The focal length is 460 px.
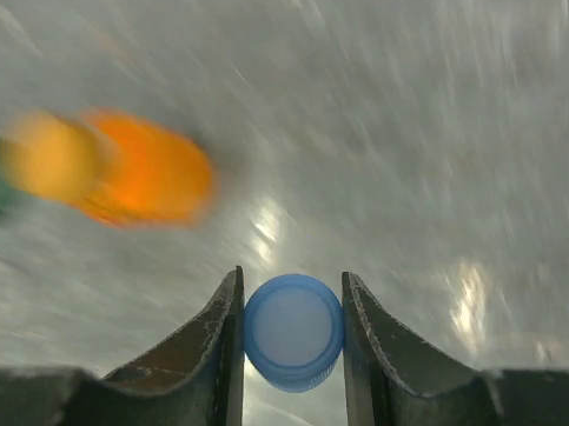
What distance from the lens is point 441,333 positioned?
0.929 feet

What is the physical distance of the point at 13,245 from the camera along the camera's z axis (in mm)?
387

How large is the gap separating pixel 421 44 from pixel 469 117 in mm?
58

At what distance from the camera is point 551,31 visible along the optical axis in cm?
27.6

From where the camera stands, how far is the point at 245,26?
338 mm

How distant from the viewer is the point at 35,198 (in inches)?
15.10

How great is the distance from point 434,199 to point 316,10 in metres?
0.155

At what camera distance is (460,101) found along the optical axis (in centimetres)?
28.9

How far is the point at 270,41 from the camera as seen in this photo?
0.331 meters

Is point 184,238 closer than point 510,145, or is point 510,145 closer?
point 510,145

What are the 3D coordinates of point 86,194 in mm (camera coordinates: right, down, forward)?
(-96, -9, 228)

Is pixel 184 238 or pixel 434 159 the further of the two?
pixel 184 238

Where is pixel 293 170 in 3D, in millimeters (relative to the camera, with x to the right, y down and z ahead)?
(7, -30, 319)

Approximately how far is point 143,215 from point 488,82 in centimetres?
22.5

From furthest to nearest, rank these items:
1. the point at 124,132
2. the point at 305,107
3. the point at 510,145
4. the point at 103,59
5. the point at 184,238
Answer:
the point at 103,59 > the point at 184,238 > the point at 305,107 > the point at 510,145 > the point at 124,132

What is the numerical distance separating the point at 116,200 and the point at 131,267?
12.7 centimetres

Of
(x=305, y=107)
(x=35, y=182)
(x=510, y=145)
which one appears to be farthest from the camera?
(x=305, y=107)

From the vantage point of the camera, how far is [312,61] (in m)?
0.321

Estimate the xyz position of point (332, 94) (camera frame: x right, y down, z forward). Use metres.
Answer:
(0.033, -0.081, 0.315)

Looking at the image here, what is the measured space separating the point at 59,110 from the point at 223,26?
153mm

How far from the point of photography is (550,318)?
10.45 inches

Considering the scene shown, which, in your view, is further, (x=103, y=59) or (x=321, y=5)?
(x=103, y=59)

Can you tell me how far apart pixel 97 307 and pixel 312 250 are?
0.177 metres
